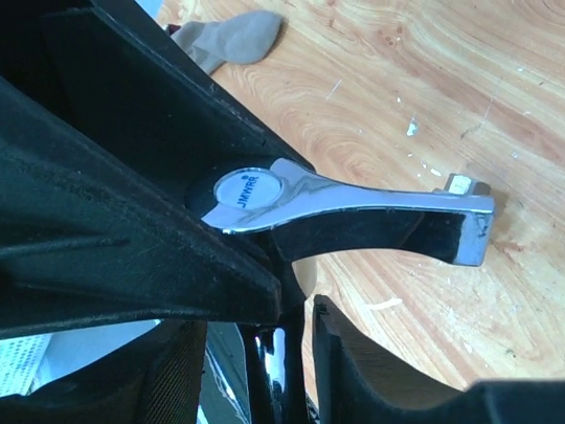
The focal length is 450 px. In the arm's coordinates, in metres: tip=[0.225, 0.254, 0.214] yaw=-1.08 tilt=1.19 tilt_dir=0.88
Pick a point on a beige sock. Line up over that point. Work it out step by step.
Beige sock: pixel (235, 41)
Where the gripper would land: (261, 307)
Gap right in the picture ≈ -0.235 m
Gap up in the picture ≈ 0.298 m
Picture right, in the arm's axes = (cos(yaw), sin(yaw)) = (cos(-1.08), sin(-1.08)) = (0.471, -0.882)
Picture up, in the arm's axes = (-sin(yaw), cos(yaw)) = (0.882, 0.471)
Move = gap right × picture right + gap up × picture up = -0.235 × (0.471, -0.882) + 0.298 × (0.882, 0.471) = (0.152, 0.348) m
New position = tip + move = (0.225, 0.254) + (0.152, 0.348) = (0.377, 0.602) m
Distance to move = √(0.152² + 0.348²) = 0.380 m
Lined up to begin with (within 0.02 m)? 0.380 ≥ 0.02, so no
